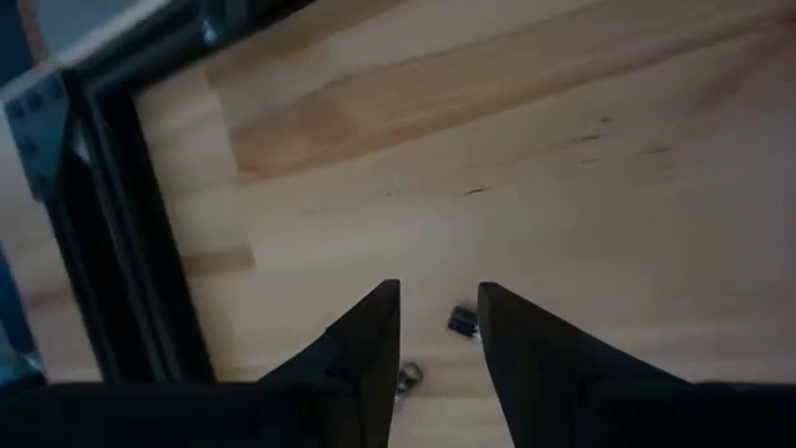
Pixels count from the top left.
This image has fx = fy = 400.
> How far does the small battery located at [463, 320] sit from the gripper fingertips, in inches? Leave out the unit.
2.5
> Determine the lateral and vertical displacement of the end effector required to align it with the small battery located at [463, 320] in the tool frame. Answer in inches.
right: 0.6 and down: 1.5
